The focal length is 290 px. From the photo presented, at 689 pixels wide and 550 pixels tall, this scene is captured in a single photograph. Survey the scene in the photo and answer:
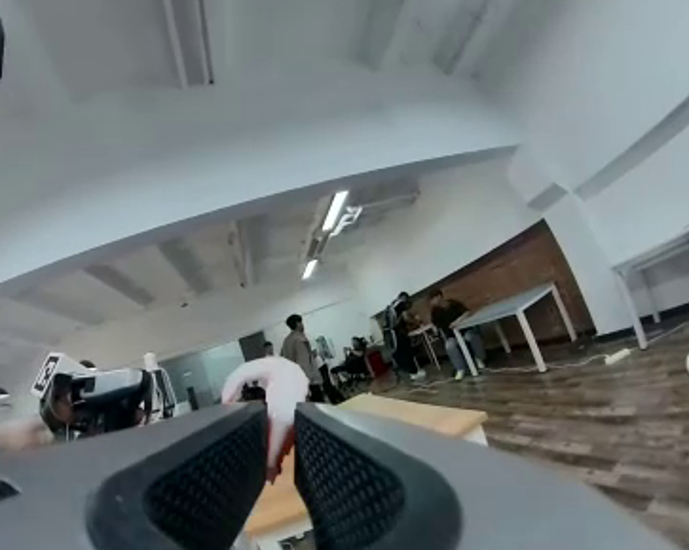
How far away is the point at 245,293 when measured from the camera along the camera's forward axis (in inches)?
266.65

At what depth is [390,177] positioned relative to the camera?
2.215 metres

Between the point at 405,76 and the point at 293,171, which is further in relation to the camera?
the point at 405,76

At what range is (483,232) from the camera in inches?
148.29

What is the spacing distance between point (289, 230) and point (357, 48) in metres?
3.528

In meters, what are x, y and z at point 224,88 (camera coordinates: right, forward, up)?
(-0.919, 1.938, 1.543)

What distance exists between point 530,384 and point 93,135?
14.623 ft

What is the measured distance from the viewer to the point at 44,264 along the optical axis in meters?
1.179

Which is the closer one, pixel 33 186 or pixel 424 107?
pixel 33 186

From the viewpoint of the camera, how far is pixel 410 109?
2381 mm

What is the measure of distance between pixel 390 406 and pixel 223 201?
1.519 metres

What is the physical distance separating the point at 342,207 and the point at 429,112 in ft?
6.195

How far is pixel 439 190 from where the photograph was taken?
4176 mm

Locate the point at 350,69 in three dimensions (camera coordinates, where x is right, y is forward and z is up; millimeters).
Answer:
(123, 2364, 1924)

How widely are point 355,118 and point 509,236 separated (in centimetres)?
244.0

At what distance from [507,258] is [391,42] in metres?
2.876

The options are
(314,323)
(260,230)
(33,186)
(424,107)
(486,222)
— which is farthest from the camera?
(314,323)

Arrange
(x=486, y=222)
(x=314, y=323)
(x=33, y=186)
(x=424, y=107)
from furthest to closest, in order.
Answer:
(x=314, y=323), (x=486, y=222), (x=424, y=107), (x=33, y=186)

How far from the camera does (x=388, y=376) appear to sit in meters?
6.070

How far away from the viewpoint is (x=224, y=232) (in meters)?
4.557

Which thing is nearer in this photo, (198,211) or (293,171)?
(198,211)

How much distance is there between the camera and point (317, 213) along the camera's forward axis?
16.650 ft

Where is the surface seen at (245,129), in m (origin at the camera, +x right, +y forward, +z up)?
(-0.691, 1.866, 1.074)
